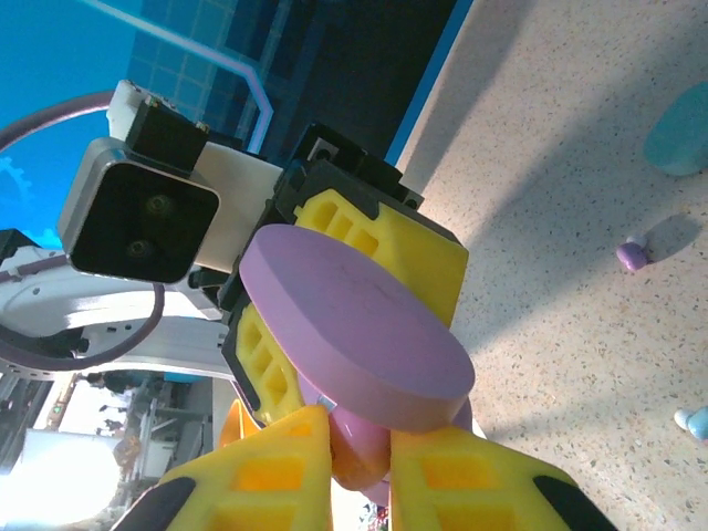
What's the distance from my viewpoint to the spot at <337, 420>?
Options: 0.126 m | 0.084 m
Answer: 0.084 m
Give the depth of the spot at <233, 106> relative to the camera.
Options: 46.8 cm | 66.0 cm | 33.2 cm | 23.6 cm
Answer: 66.0 cm
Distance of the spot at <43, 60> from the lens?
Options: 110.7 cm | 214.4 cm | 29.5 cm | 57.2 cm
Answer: 57.2 cm
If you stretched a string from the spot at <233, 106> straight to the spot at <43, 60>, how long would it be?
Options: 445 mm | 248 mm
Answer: 248 mm
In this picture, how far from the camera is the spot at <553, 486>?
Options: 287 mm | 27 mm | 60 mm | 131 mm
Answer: 60 mm
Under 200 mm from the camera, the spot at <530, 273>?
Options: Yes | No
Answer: No
